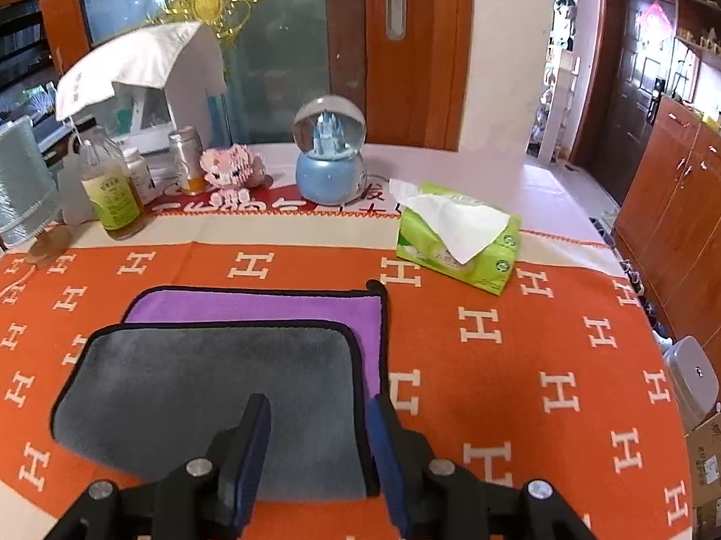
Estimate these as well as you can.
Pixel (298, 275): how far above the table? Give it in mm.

0

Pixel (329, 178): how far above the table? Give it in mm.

45

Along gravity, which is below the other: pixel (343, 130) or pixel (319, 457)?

pixel (319, 457)

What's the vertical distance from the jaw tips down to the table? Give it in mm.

143

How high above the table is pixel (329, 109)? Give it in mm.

138

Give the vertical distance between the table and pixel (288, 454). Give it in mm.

20

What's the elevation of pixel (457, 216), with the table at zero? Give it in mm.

70

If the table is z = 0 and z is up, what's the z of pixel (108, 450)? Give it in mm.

20

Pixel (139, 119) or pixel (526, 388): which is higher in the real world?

pixel (139, 119)

